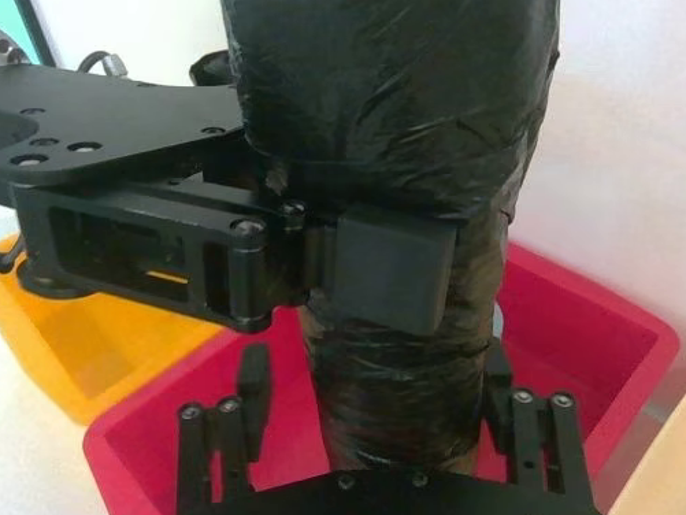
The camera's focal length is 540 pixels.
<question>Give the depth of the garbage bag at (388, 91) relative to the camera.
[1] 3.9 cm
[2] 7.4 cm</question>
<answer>2</answer>
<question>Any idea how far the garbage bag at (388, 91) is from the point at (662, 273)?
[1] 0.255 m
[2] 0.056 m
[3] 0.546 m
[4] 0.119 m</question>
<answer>1</answer>
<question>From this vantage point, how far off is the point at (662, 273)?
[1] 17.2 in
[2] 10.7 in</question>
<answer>2</answer>
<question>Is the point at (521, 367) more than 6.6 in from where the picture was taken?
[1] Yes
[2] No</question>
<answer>1</answer>
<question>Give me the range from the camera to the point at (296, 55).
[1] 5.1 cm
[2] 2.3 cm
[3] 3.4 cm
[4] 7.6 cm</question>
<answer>4</answer>
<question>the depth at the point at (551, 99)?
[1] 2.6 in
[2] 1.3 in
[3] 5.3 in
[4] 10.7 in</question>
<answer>4</answer>
